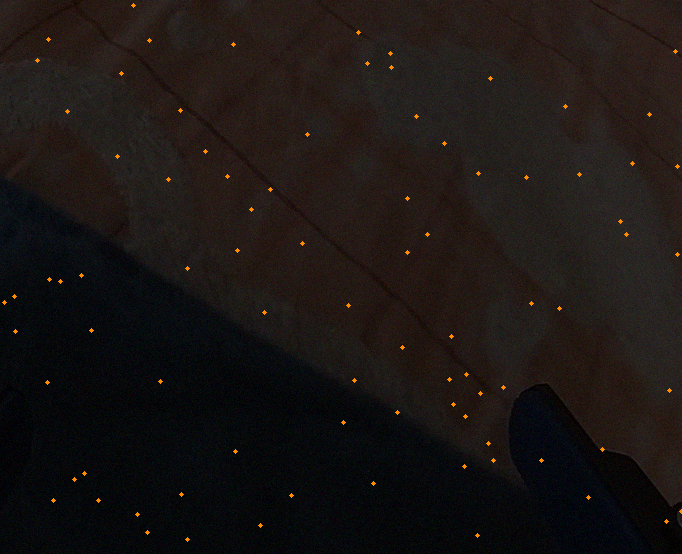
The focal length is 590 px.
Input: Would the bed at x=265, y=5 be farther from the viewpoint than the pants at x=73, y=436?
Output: Yes
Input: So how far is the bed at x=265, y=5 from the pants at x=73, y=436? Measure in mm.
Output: 171
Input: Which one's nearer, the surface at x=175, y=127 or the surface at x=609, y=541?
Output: surface at x=609, y=541
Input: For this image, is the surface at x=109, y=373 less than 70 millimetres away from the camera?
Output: No
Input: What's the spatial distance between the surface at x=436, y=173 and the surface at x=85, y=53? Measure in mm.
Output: 126
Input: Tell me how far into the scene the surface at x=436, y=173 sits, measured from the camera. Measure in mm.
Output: 195
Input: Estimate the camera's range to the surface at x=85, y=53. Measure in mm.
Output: 175
